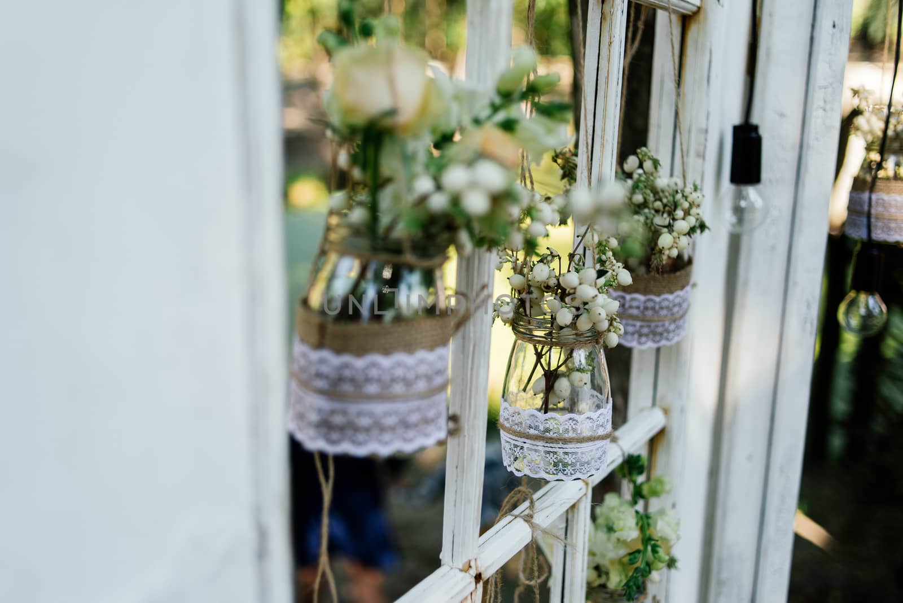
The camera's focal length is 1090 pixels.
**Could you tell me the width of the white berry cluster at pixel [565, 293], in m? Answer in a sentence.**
A grasp on the white berry cluster at pixel [565, 293] requires a jaw opening of about 0.082 metres.

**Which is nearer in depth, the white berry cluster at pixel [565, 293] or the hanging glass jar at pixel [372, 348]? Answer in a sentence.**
For the white berry cluster at pixel [565, 293] versus the hanging glass jar at pixel [372, 348], closer to the camera is the hanging glass jar.

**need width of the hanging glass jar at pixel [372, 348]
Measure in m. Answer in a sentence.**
The real width of the hanging glass jar at pixel [372, 348] is roughly 0.082 metres.

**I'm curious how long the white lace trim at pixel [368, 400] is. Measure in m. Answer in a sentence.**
The estimated length of the white lace trim at pixel [368, 400] is 0.083 metres.

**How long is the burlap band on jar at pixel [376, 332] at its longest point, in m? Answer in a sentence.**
The estimate for the length of the burlap band on jar at pixel [376, 332] is 0.088 metres.

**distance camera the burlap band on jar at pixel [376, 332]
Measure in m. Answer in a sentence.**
The camera sees the burlap band on jar at pixel [376, 332] at a depth of 0.576 metres.

